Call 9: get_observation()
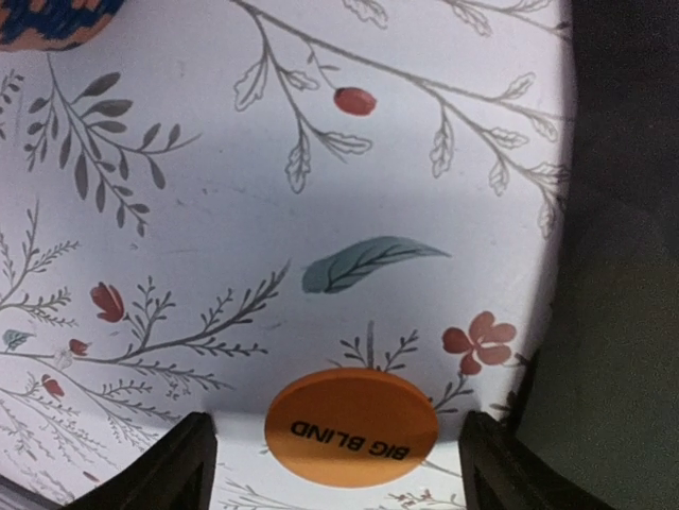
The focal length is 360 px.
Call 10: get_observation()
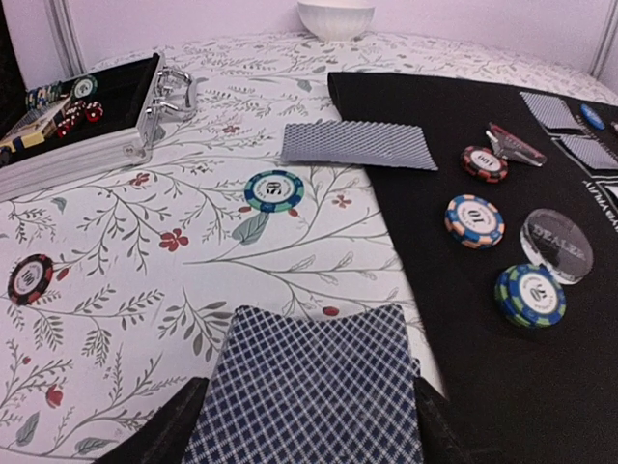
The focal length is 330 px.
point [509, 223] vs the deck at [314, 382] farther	point [509, 223]
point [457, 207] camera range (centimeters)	20
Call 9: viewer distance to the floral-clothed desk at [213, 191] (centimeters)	7
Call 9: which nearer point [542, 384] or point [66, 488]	point [542, 384]
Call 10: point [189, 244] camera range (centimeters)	19
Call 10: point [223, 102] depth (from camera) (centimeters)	31
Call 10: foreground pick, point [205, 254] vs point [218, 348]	point [218, 348]
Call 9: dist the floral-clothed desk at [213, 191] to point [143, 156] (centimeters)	2
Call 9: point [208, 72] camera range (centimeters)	6
